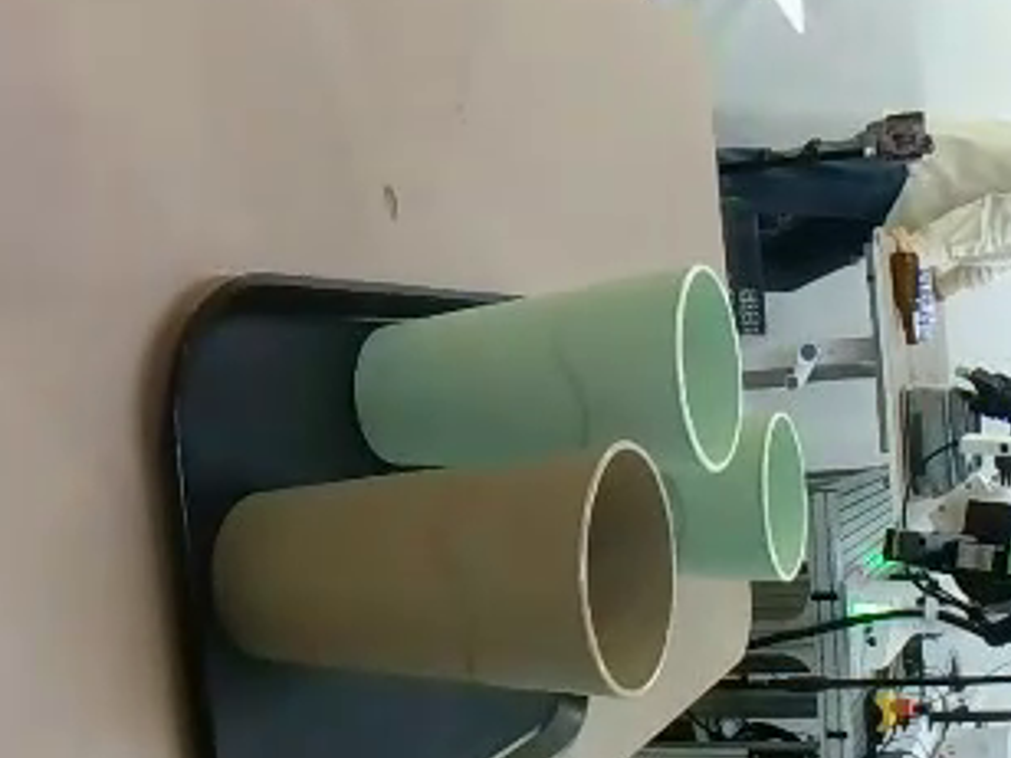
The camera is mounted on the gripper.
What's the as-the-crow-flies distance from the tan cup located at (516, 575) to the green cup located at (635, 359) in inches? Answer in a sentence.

They're about 4.8 in apart.

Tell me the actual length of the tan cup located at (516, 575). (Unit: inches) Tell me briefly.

6.7 in end to end.

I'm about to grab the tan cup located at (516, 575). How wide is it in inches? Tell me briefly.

About 2.8 in, judging by the image.

